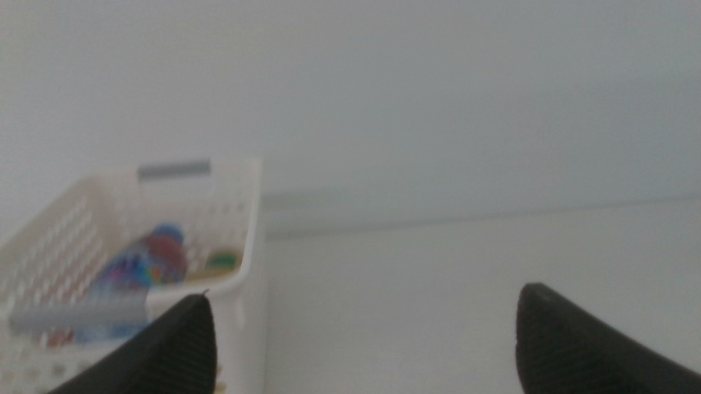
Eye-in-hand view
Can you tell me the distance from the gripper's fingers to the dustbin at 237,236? Approximately 44.4 cm.
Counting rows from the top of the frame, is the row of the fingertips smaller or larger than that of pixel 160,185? Larger.
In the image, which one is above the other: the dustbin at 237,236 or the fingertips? The dustbin at 237,236.
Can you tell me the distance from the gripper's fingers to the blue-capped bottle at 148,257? Approximately 34.3 cm.
